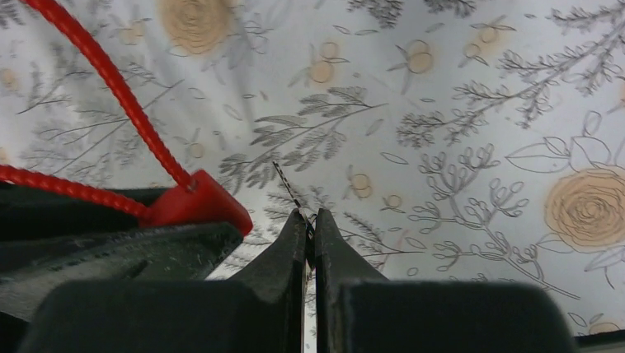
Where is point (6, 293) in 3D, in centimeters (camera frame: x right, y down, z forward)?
(-8.8, 3.3, 10.1)

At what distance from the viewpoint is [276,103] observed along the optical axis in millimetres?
190

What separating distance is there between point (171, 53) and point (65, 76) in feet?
0.27

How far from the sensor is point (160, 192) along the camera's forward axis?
14.6cm

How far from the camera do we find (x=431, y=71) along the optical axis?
0.540 ft

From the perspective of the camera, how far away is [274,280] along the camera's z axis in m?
0.08

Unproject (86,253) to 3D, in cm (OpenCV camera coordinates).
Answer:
(-7.0, 2.4, 11.0)

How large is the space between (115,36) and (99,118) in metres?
0.05

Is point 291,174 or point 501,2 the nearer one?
point 501,2

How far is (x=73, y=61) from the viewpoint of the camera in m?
0.22

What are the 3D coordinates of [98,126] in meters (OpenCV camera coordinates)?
(-0.138, -0.032, 0.229)

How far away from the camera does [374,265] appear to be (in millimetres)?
199

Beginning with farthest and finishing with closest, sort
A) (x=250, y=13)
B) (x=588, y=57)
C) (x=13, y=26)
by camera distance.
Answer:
(x=13, y=26), (x=250, y=13), (x=588, y=57)

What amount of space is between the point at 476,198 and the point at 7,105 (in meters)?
0.31

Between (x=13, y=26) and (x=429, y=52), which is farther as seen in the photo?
(x=13, y=26)

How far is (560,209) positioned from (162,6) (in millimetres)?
228

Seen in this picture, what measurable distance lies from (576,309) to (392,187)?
10.9cm

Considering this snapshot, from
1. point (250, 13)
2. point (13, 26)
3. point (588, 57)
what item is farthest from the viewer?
point (13, 26)

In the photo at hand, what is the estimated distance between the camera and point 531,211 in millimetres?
169

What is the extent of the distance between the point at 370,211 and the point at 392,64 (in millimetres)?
76

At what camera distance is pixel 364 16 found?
16.7 cm

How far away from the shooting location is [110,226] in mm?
139

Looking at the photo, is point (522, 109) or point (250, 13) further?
point (250, 13)
